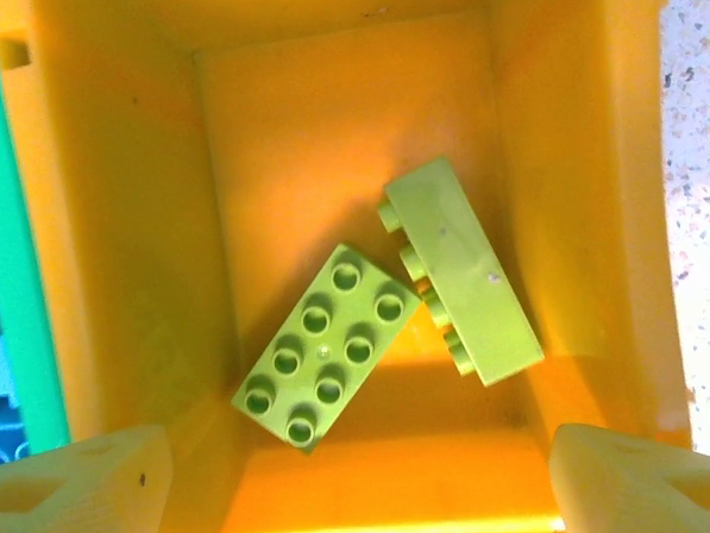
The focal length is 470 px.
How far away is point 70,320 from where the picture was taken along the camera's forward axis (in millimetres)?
92

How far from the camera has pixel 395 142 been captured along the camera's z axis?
0.525 ft

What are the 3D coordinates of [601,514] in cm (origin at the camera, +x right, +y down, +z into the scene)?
(4.0, 4.1, 7.5)

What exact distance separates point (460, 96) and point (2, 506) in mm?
155

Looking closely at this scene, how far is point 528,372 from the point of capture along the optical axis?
151 millimetres

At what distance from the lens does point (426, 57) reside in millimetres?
156

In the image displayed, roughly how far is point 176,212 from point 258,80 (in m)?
0.057

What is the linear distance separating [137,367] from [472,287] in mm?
89

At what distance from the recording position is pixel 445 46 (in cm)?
15.5

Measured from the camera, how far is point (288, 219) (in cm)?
16.5

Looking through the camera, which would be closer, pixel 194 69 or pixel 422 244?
pixel 422 244

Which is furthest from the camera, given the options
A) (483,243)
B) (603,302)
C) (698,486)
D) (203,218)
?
(203,218)

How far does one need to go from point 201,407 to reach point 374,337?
0.180ft

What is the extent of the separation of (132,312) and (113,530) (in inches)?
1.91

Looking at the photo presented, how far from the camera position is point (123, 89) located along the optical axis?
11.4cm

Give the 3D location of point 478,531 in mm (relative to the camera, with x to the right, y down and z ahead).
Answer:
(33, 72, 124)

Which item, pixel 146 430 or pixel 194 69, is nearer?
pixel 146 430

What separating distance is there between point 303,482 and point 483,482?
0.186 feet

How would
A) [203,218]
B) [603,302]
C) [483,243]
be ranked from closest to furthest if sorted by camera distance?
[603,302] < [483,243] < [203,218]

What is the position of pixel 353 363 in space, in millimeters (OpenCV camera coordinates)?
(0, 29, 138)

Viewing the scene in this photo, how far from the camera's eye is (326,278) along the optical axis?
0.463ft

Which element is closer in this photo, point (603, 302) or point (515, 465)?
point (603, 302)

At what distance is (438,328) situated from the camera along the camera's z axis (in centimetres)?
16.4
